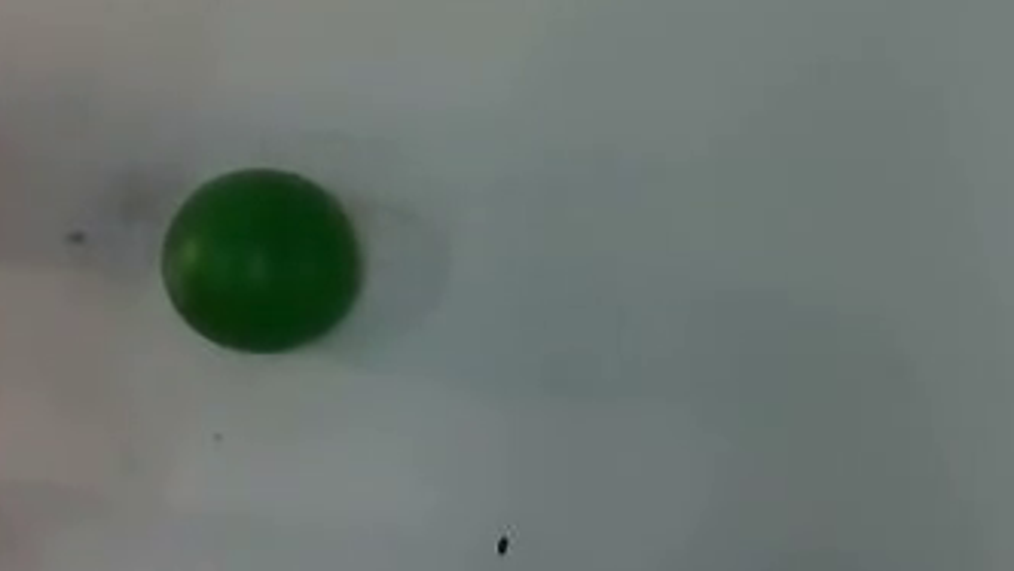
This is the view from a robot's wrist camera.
Which half of the photo should I crop off to remove the green ball, left or right?
left

To blur out the green ball for privacy, which half of the image should I blur, left or right?
left

